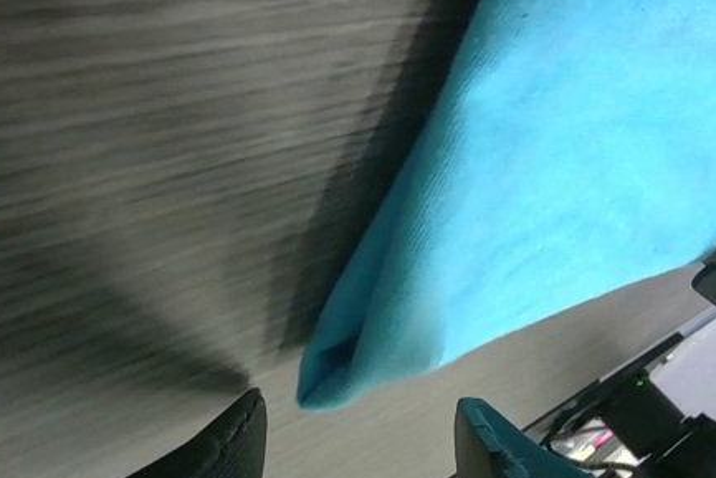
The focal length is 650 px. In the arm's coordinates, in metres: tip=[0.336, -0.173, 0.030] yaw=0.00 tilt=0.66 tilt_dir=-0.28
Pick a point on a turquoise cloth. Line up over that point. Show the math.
Turquoise cloth: pixel (650, 73)
Spot straight below the gripper: (321, 347)
Error right in the image ≈ 0.072 m
Error up in the image ≈ 0.054 m
Image right, in the arm's axes = (cos(yaw), sin(yaw)) = (cos(0.00), sin(0.00)) = (1.000, 0.000)
Image up, in the arm's axes = (-sin(yaw), cos(yaw)) = (0.000, 1.000)
Move = error right · image right + error up · image up = 0.072 · (1.000, 0.000) + 0.054 · (0.000, 1.000) = (0.072, 0.054) m
Goal = tip + move = (0.336, -0.173) + (0.072, 0.054) = (0.408, -0.119) m
Length of the move = √(0.072² + 0.054²) = 0.090 m
Already lined up (within 0.02 m)? 0.090 ≥ 0.02, so no
